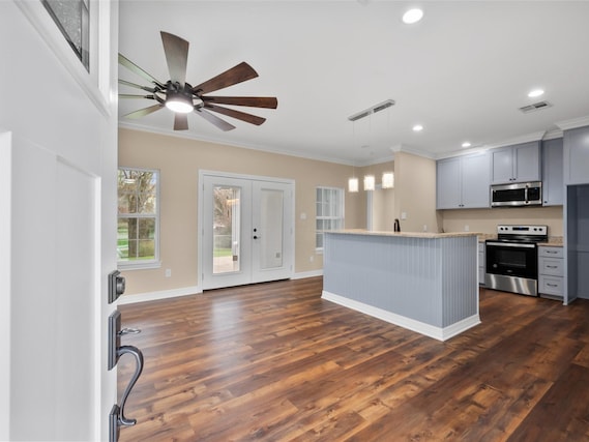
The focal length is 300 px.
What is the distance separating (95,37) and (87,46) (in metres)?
0.07

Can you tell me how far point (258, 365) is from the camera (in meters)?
2.48

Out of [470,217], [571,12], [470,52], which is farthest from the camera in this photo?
[470,217]

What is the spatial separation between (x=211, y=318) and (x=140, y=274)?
1499 mm

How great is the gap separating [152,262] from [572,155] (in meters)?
6.31

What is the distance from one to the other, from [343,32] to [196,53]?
4.16ft

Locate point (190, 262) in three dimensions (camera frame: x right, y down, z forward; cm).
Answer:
(-166, 67, 481)

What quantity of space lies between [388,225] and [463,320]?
395cm

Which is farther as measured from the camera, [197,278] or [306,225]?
[306,225]

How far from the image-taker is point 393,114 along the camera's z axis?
3891 mm

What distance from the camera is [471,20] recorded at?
210 centimetres

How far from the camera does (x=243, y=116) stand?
279cm

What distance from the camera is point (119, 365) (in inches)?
100

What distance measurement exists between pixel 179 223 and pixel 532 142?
5846mm

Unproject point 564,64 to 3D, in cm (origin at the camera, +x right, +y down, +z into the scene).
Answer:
(248, -143, 263)

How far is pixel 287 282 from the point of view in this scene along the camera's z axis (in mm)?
5686

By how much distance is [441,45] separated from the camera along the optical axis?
2.38 m

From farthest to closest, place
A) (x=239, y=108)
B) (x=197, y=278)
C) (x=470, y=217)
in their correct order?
(x=470, y=217) > (x=197, y=278) > (x=239, y=108)

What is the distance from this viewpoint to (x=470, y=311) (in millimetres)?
3312

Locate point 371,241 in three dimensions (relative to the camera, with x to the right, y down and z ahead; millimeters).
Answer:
(979, 264, 3727)

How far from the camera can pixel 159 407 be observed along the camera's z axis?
77.9 inches

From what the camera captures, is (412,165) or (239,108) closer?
(239,108)
